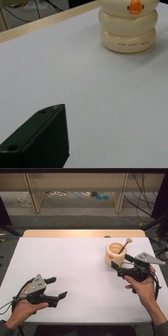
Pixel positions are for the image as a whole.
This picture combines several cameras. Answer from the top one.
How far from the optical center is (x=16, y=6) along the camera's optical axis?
6.584 ft

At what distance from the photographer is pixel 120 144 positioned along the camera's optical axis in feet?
0.81

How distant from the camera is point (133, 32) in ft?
1.21

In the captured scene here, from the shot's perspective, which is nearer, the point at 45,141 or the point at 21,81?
the point at 45,141

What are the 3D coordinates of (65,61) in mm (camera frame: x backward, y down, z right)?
(-400, -37, -28)

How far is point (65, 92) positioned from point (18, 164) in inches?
10.37

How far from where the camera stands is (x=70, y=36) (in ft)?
1.56

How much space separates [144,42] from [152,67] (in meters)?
0.05

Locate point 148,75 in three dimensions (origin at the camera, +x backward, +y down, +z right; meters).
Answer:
(-0.345, -0.014, 0.100)

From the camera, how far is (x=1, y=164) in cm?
7.1

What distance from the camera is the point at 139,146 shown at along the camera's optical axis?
241 mm

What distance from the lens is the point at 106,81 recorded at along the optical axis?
0.34 metres

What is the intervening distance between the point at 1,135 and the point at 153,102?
188 millimetres

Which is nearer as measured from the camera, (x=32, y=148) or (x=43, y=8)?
(x=32, y=148)

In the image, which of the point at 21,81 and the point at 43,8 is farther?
the point at 43,8

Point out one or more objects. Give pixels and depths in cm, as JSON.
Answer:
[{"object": "pot", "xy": [128, 17], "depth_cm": 35.8}]

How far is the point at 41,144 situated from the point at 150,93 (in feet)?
0.83

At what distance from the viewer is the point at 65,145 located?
97 millimetres
